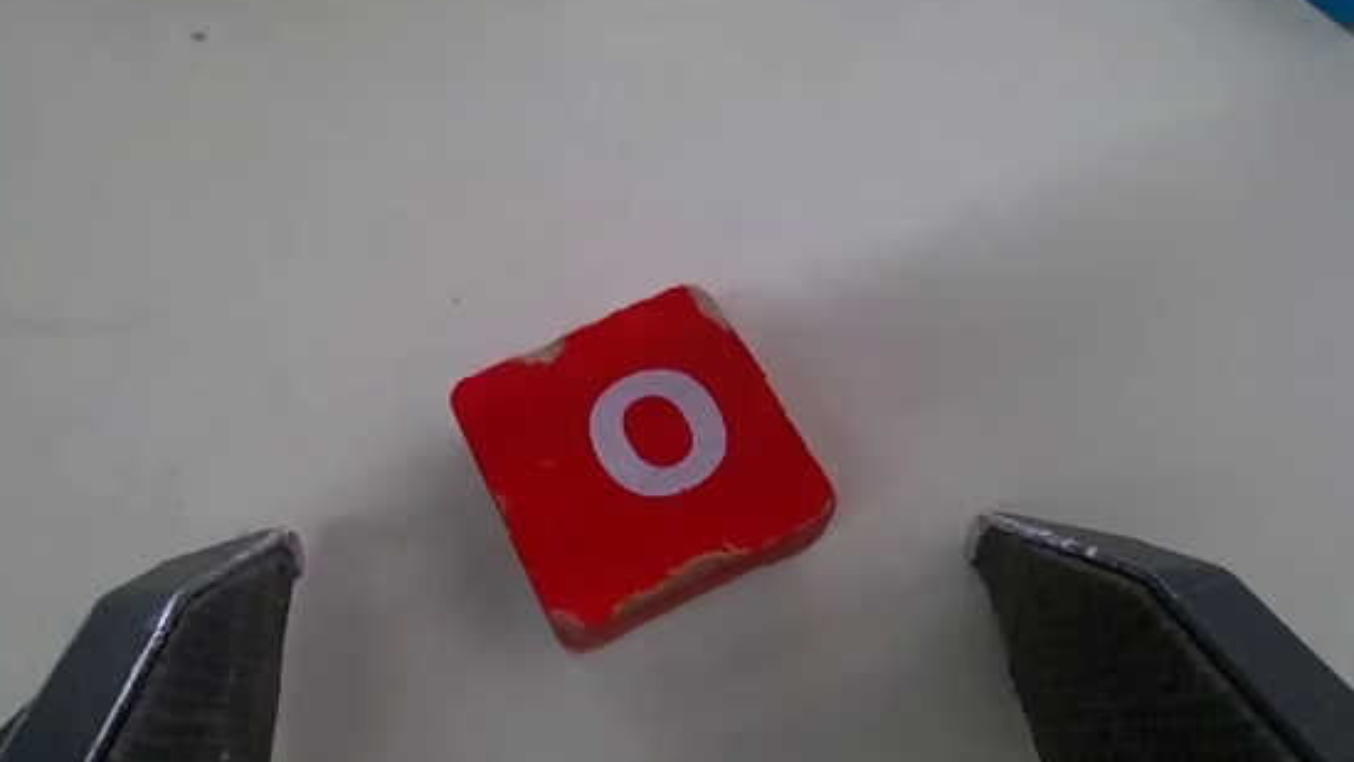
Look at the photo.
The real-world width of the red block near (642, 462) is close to 1.2 inches.
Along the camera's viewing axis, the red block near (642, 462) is 3.9 inches out.
